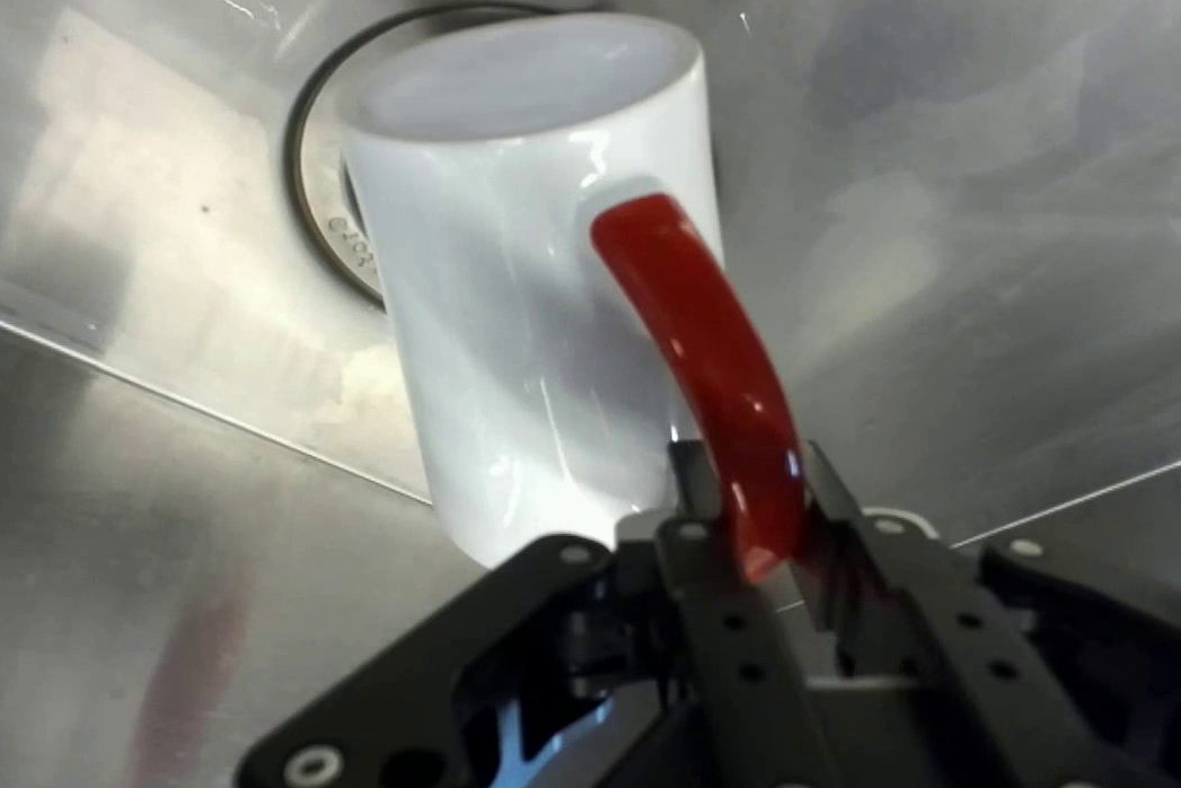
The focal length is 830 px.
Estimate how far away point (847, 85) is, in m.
0.199
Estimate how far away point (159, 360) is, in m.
0.276
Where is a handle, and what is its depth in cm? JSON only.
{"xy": [646, 241], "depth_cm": 14.3}
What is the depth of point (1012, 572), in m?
0.117
